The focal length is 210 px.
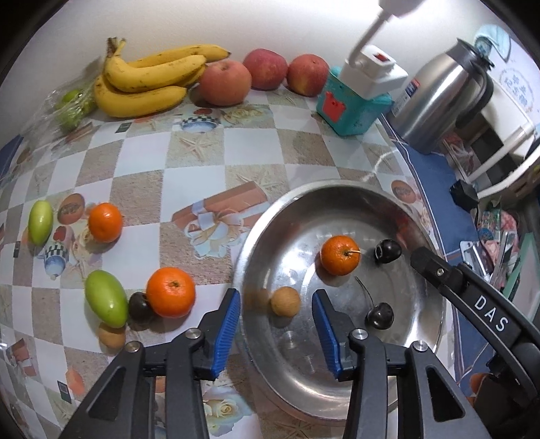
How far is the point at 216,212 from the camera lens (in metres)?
0.20

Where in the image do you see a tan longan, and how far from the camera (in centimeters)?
(285, 301), 15.3 centimeters

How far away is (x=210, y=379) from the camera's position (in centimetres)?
5.9

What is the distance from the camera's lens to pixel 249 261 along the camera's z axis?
15.2 cm

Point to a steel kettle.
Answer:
(438, 97)

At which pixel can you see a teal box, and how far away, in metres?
[352, 104], 0.230 metres

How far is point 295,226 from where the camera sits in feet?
0.64

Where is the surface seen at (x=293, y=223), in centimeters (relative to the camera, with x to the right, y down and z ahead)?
(2.1, 0.4, 19.1)

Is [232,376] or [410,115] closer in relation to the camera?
[232,376]

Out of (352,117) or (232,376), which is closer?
(232,376)

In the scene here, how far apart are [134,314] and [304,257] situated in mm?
160

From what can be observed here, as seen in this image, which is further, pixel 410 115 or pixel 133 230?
pixel 410 115

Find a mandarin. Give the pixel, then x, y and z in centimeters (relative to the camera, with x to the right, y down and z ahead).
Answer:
(339, 255), at (6.0, 3.0, 17.0)

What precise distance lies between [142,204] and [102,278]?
0.289 ft

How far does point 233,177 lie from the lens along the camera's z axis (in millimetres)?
215

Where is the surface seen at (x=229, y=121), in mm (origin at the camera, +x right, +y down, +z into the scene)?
(-53, -128, 251)

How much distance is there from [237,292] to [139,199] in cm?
15.0

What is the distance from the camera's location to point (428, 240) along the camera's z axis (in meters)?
0.20

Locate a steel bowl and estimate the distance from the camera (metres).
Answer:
(424, 326), 0.169 metres

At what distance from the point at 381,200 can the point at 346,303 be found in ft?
0.38

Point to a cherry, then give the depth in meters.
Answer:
[139,306], 0.131 meters

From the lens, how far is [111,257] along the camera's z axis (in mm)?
158

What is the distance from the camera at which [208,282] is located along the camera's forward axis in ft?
0.56
